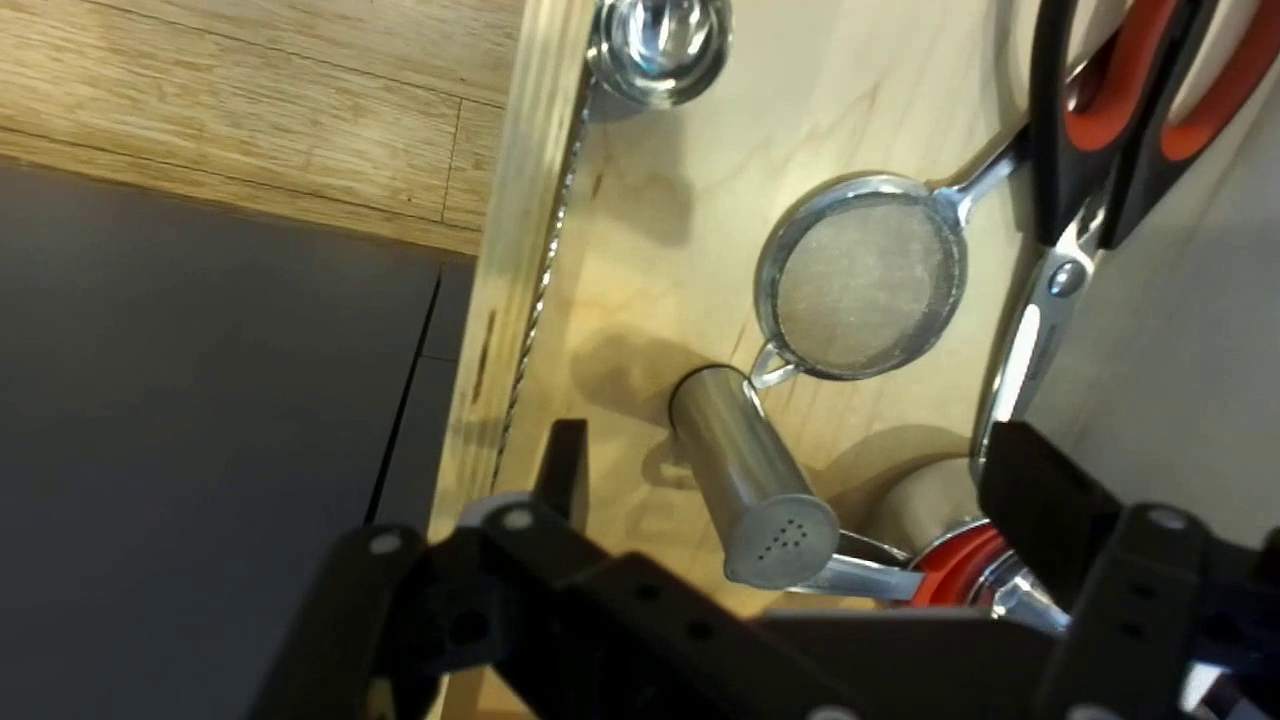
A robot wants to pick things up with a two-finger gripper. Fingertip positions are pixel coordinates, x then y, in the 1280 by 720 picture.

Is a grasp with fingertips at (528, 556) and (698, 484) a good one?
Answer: No

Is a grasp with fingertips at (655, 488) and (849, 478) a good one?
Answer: Yes

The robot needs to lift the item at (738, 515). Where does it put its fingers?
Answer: [[666, 521], [832, 442]]

